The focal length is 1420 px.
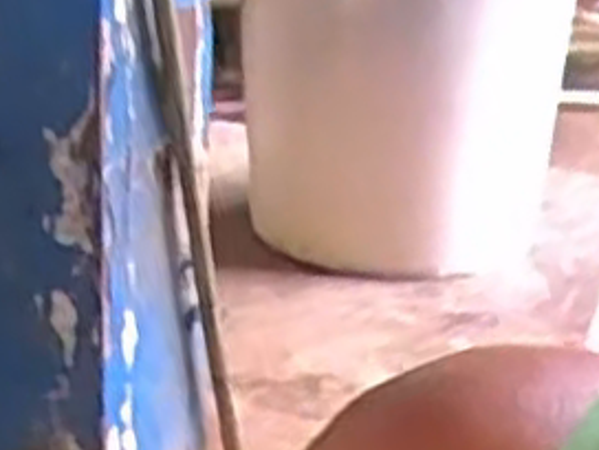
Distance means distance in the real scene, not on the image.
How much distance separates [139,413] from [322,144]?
1.668 feet

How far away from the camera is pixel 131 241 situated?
2.239ft

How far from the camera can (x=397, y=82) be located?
1.14m

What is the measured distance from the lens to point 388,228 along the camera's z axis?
3.907 ft

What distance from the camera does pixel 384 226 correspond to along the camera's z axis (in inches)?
46.82

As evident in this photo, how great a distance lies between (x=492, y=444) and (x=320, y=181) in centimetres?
86.5

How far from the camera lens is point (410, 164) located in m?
1.18

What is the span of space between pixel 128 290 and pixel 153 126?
78 millimetres

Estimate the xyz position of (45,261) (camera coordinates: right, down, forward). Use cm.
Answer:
(-11.7, 1.7, 67.2)

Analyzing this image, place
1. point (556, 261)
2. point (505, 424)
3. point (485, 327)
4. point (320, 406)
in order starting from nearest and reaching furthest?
point (505, 424) < point (320, 406) < point (485, 327) < point (556, 261)

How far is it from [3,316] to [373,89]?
0.51 metres

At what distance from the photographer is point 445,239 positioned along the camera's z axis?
47.86 inches

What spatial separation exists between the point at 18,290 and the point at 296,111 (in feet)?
1.77

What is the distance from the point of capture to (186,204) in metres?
0.73

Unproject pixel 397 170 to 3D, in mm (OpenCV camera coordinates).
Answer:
(81, -45, 1181)

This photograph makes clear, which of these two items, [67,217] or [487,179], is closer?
[67,217]

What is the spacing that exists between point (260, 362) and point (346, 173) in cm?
22.9

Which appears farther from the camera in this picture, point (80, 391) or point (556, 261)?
point (556, 261)

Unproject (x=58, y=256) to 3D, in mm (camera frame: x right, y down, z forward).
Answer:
(-110, 15, 668)

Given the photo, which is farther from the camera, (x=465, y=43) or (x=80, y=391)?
(x=465, y=43)

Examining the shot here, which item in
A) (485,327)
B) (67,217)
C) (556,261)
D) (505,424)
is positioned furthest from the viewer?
(556,261)

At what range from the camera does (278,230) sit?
1.21m

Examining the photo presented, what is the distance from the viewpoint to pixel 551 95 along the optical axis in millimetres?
1242
